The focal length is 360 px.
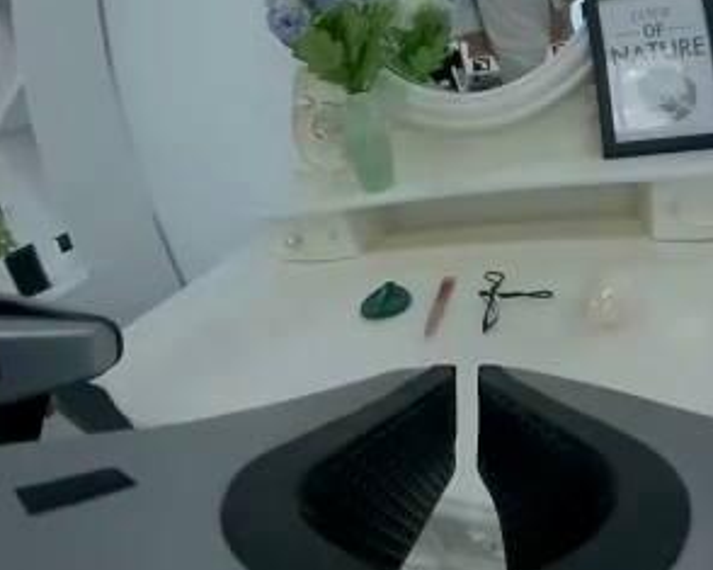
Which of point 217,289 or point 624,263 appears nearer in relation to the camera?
point 624,263

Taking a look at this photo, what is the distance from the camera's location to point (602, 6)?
0.849ft

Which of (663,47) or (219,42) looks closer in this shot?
(663,47)

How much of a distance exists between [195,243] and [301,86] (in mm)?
617

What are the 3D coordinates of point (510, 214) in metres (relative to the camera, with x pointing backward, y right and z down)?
(-0.483, 0.215, -0.095)

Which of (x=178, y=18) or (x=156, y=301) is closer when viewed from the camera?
(x=178, y=18)

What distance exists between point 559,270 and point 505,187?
10.7 cm

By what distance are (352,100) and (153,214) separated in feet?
2.85

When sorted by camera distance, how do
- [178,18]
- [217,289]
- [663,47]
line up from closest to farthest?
[663,47]
[217,289]
[178,18]

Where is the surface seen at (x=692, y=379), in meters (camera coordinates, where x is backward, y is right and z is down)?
(-0.176, 0.205, 0.076)

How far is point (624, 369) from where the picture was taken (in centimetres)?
21.1

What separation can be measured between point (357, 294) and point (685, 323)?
33.6cm

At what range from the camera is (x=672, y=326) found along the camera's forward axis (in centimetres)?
21.5

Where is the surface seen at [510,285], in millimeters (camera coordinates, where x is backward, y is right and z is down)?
(-353, 153, 5)

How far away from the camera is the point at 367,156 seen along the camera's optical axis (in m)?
0.44

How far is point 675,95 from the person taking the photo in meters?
0.25

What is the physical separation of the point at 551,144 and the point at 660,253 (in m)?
0.20

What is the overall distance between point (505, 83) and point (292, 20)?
0.28 metres

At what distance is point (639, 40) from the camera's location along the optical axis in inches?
9.89

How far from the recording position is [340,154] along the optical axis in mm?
586

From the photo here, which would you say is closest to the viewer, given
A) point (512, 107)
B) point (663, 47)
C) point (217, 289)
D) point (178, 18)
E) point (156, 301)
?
point (663, 47)

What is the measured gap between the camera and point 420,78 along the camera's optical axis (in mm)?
509

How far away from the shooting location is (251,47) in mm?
626
